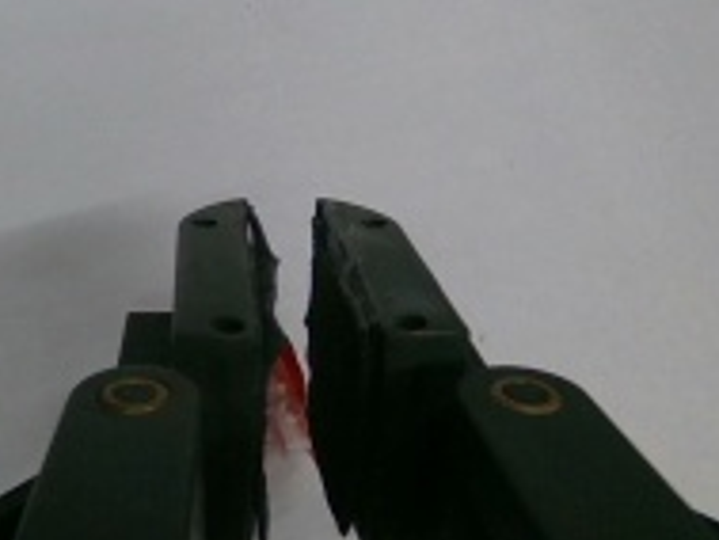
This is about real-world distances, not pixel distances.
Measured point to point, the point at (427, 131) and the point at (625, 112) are fifty-seven millimetres apart.
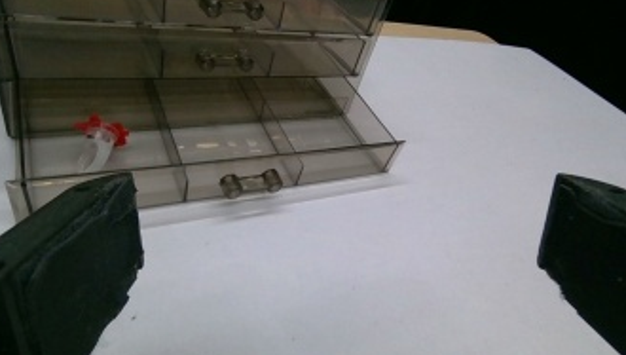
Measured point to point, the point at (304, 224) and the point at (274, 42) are one hundred eighteen millimetres apart.
